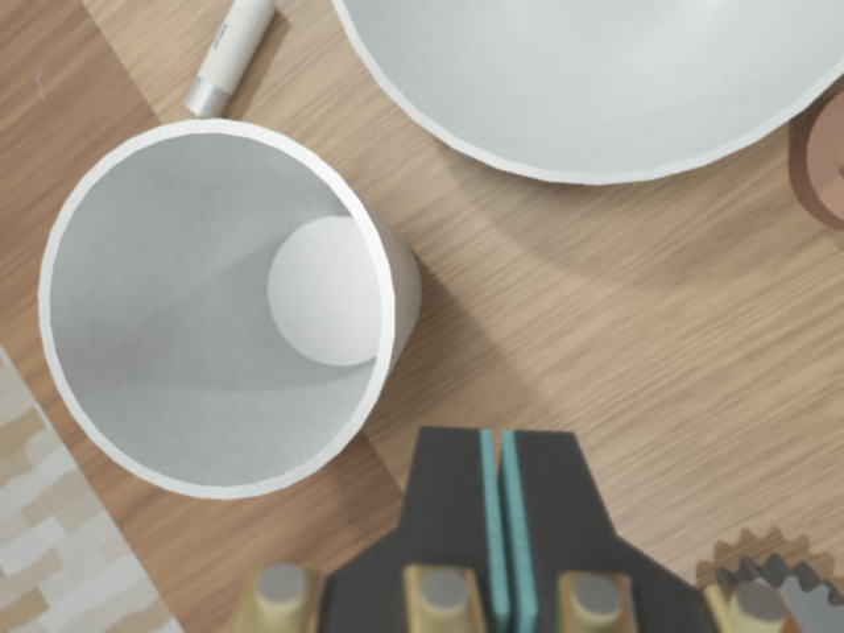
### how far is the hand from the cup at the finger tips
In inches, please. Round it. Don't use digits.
Seven inches

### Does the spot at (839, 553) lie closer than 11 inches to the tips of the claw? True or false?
True

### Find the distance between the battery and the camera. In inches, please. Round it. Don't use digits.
Eleven inches

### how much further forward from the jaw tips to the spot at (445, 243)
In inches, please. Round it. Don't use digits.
Seven inches

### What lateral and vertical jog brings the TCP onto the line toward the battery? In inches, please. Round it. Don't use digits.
Three inches left, then one inch up

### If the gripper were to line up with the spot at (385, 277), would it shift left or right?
Left

